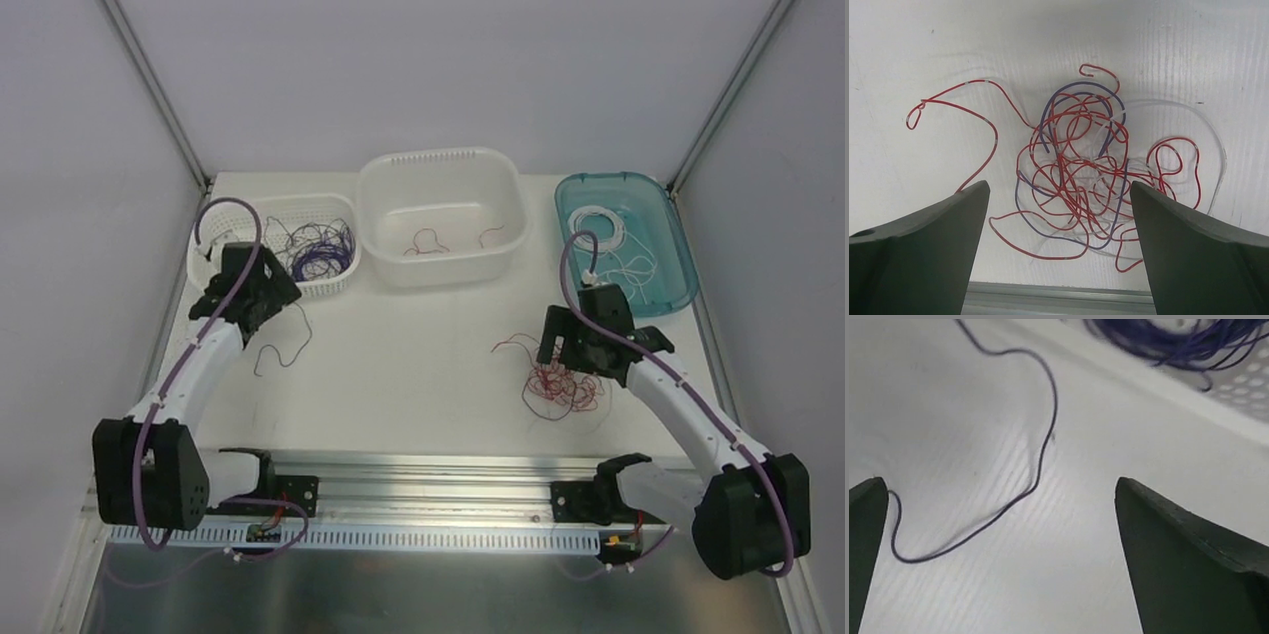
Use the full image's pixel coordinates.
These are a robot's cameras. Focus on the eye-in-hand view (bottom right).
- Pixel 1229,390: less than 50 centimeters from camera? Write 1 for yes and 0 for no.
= 1
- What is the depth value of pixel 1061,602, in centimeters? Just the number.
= 29.3
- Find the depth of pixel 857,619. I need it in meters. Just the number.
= 0.121
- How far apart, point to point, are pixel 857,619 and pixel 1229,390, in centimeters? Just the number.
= 23.2
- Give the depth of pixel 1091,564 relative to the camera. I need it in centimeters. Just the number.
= 29.5
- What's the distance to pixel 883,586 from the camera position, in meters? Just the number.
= 0.252
